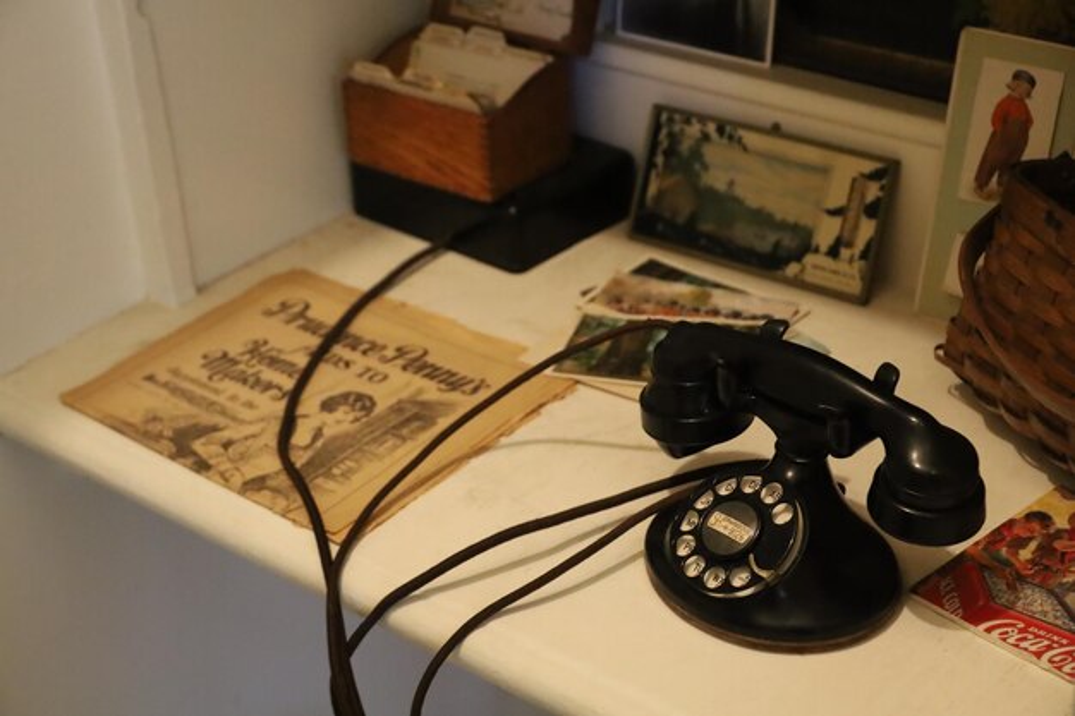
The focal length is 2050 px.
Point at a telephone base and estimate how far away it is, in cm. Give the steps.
Location: (783, 593)
Edges: (646, 555), (900, 582)
Apparent size = sqrt((900 - 646)^2 + (582 - 555)^2) = 255 px
Real size: about 13.8 cm
Distance from the camera = focal length * real size / apparent size = 2050 * 13.8 / 255 = 110.9 cm
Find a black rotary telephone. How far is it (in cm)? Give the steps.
Location: (795, 500)
Edges: (662, 342), (898, 603)
Apparent size = sqrt((898 - 662)^2 + (603 - 342)^2) = 352 px
Real size: about 19.0 cm
Distance from the camera = focal length * real size / apparent size = 2050 * 19.0 / 352 = 110.7 cm
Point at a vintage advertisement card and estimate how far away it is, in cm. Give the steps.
Location: (340, 406)
Edges: (66, 399), (570, 385)
Apparent size = sqrt((570 - 66)^2 + (399 - 385)^2) = 504 px
Real size: about 32.2 cm
Distance from the camera = focal length * real size / apparent size = 2050 * 32.2 / 504 = 131.0 cm
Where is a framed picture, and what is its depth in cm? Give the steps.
Location: (765, 201)
Edges: (648, 167), (881, 232)
Apparent size = sqrt((881 - 648)^2 + (232 - 167)^2) = 242 px
Real size: about 16.9 cm
Distance from the camera = focal length * real size / apparent size = 2050 * 16.9 / 242 = 143.2 cm
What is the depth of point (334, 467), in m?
1.233
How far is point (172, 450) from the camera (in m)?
1.256
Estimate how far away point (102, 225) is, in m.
1.347
